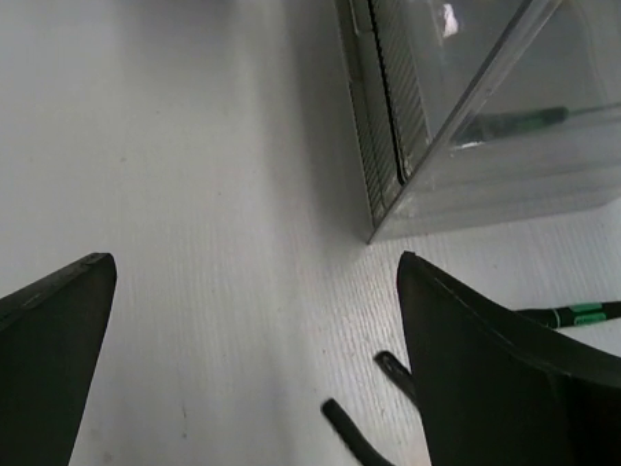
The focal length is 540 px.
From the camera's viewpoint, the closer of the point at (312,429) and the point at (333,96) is the point at (312,429).
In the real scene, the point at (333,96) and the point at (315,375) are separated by 0.19 meters, point to point.
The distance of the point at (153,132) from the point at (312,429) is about 0.22 meters.
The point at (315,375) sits 0.33 meters from the camera.
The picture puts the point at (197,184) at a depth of 0.36 meters.
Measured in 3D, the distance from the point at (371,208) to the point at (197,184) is 0.12 meters.
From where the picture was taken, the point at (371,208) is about 0.36 meters away.
